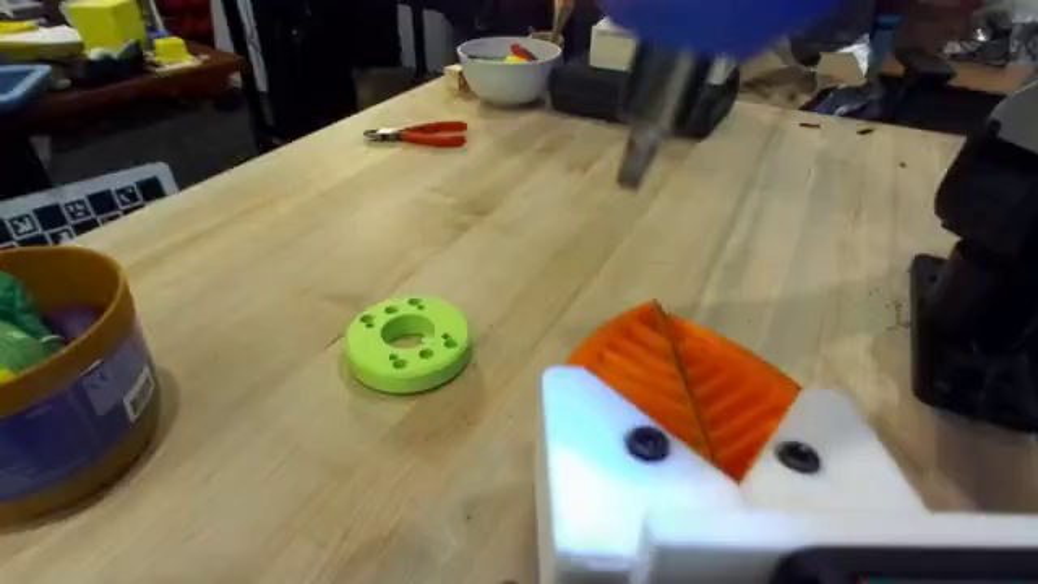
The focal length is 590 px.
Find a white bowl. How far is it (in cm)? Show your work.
Pixel: (506, 73)
Endpoints: (463, 71), (550, 71)
Size in pixels = 550 - 463 = 87 px
Physical size ≈ 12.4 cm
Distance = focal length * physical size / size in pixels = 590 * 12.4 / 87 = 84.1 cm
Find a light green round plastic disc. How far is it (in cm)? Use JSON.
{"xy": [407, 343], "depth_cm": 43.3}
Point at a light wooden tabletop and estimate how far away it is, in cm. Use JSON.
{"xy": [536, 211], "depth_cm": 61.2}
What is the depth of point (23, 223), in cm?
128.8
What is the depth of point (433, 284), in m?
0.50
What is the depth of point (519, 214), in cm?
60.5
